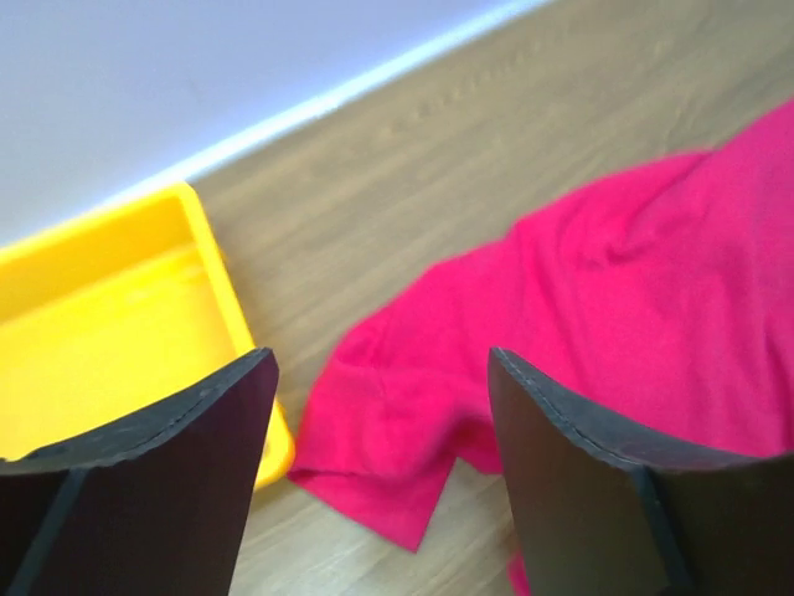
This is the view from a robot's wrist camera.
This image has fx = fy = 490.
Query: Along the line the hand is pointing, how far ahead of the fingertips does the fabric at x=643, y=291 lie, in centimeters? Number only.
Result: 15.8
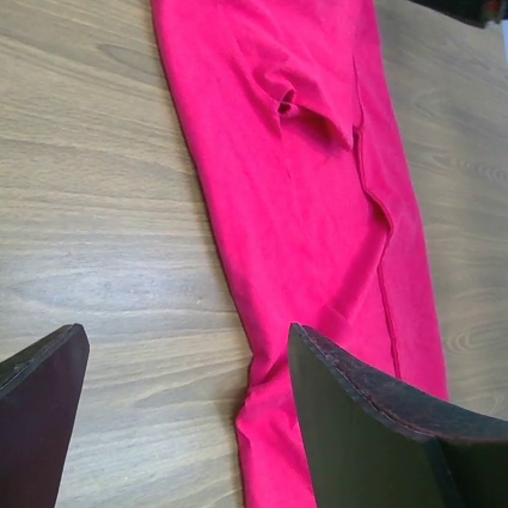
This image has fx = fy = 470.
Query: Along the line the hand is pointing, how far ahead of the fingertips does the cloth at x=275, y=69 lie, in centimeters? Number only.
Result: 25.7
